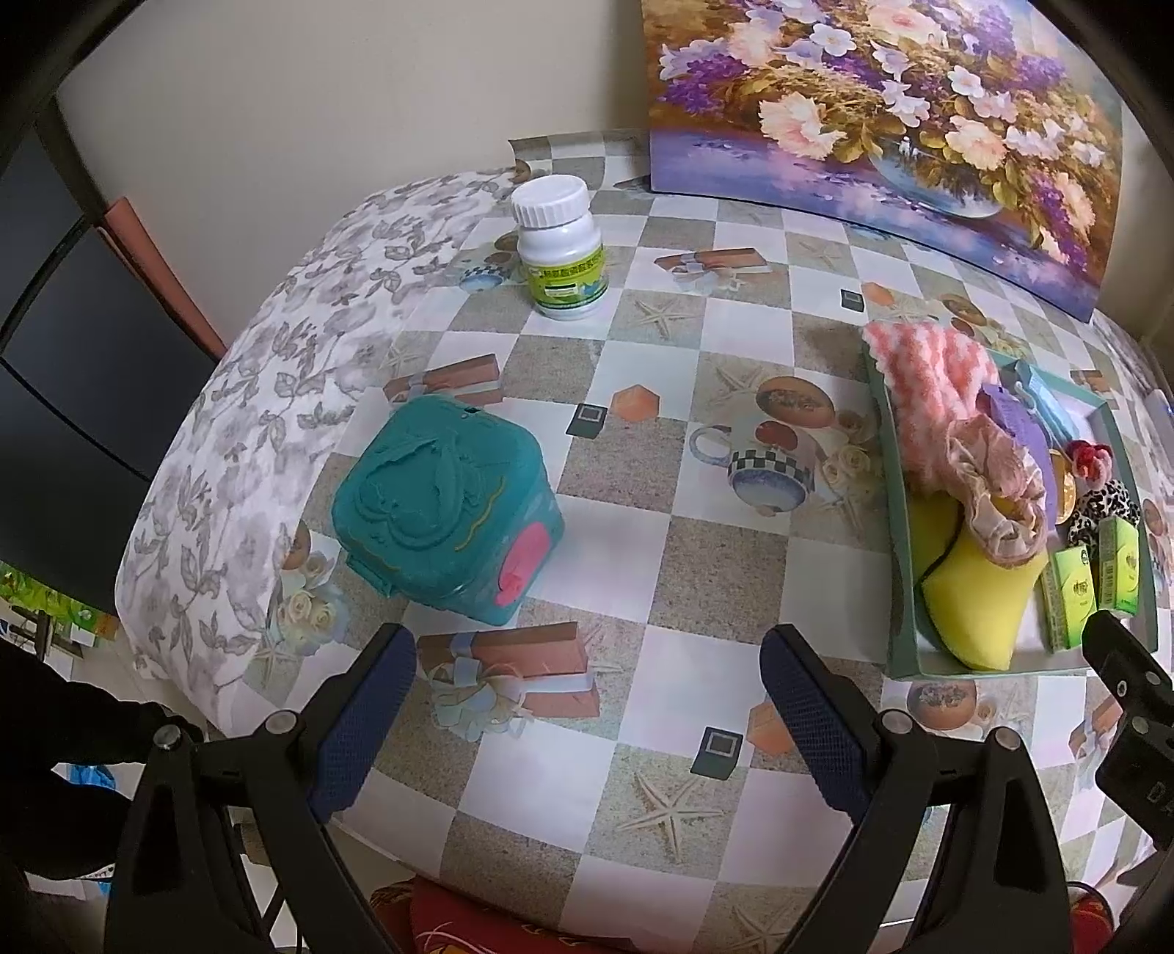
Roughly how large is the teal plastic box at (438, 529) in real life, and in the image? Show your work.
Actual size ≈ 7.9 cm
Endpoints: (400, 592), (506, 421)
Size in the image = √((506 − 400)² + (592 − 421)²) = 201 px
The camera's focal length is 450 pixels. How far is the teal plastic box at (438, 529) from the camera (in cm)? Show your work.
Depth = focal length × actual size / size in the image = 450 × 7.9 / 201 = 17.7 cm
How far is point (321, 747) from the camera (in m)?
0.061
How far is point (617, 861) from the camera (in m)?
0.168
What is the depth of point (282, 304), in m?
0.435
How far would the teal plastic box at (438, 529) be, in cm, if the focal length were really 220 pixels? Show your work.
Depth = focal length × actual size / size in the image = 220 × 7.9 / 201 = 8.6 cm
